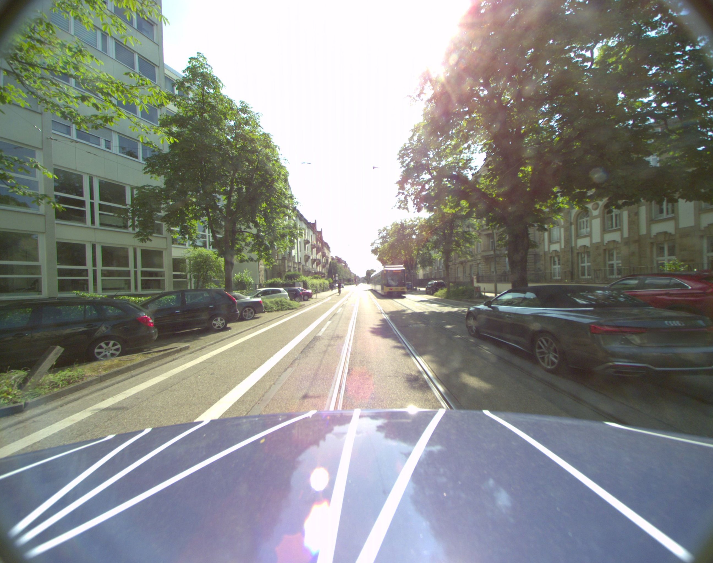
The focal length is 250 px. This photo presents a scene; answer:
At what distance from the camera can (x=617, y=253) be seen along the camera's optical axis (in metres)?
19.1

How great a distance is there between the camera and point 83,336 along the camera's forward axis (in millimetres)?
5398

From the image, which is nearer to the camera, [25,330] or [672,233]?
[25,330]

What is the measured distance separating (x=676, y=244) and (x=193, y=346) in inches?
1007

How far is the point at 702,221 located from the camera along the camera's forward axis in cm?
1392

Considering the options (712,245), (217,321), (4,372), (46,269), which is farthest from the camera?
(712,245)

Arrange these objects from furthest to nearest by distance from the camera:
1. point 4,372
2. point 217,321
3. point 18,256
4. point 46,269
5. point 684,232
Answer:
1. point 684,232
2. point 18,256
3. point 46,269
4. point 217,321
5. point 4,372

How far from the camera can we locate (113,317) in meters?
5.87

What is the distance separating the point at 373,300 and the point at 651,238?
19669 mm

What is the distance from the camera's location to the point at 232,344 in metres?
7.70

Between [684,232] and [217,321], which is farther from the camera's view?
[684,232]

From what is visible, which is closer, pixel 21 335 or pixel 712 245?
pixel 21 335

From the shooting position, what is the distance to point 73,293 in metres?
13.2

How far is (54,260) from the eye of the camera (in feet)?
37.2

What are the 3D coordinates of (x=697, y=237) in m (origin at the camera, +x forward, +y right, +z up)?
(14.09, 19.14, 2.61)

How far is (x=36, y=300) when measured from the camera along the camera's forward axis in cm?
1095

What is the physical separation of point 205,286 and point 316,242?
52.5 meters

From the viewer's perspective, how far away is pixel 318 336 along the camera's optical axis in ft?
26.8

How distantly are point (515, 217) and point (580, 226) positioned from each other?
15308mm

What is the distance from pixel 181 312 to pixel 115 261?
1515 centimetres

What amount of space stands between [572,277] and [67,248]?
37518 mm

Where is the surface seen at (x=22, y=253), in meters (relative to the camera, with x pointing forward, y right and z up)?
(12.54, -16.81, 1.57)

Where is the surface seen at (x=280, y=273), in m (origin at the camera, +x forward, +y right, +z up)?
(39.01, -12.10, 1.74)
